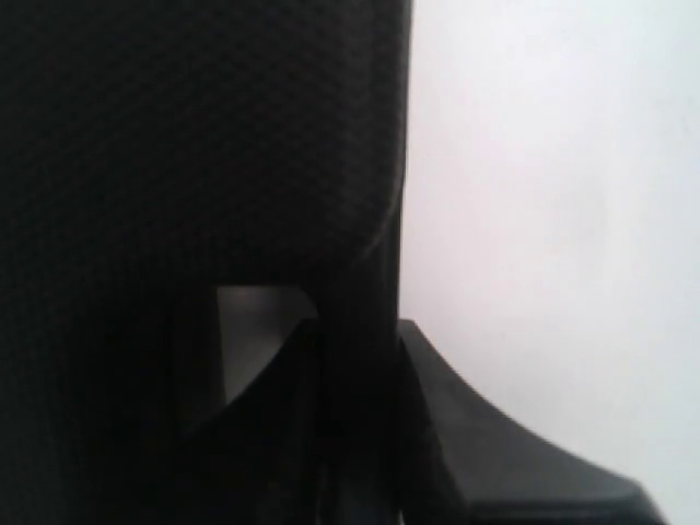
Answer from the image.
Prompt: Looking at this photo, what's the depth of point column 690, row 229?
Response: 13.1 centimeters

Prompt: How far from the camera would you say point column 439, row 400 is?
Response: 8.0 centimeters

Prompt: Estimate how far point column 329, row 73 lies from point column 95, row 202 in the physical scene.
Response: 3.8 centimeters

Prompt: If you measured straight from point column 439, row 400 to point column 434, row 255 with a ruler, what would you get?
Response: 5.5 centimeters

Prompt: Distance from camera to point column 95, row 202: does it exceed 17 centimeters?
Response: no

